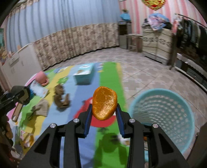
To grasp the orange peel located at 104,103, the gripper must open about 34 mm.
